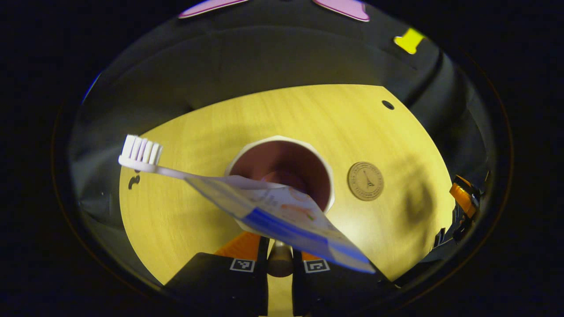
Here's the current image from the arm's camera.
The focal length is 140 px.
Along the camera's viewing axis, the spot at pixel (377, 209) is 22 centimetres out.
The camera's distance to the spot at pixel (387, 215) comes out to 20 centimetres.
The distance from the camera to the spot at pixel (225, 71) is 21 centimetres.
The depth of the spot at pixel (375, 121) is 30 centimetres.
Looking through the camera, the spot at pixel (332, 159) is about 25 centimetres away.
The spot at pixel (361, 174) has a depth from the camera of 24 centimetres.
